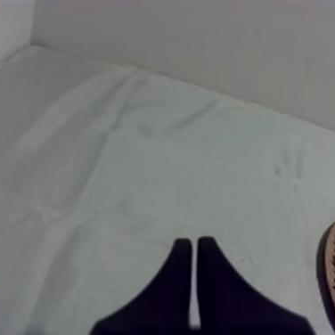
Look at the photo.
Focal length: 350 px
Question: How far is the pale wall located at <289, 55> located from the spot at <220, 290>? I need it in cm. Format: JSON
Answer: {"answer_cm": 62.0}

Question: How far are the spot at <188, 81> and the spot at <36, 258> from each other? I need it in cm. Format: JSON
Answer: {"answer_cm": 47.8}

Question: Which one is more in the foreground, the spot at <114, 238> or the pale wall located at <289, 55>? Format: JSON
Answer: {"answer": "spot at <114, 238>"}

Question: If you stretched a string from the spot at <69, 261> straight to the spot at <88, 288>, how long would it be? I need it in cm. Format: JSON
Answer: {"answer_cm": 3.4}

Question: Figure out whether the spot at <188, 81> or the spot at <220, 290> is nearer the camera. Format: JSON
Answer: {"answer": "spot at <220, 290>"}

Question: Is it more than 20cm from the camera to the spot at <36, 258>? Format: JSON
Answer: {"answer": true}

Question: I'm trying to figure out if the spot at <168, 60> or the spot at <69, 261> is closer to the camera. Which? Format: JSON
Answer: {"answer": "spot at <69, 261>"}

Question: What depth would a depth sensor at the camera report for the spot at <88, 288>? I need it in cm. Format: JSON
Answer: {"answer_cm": 29.1}

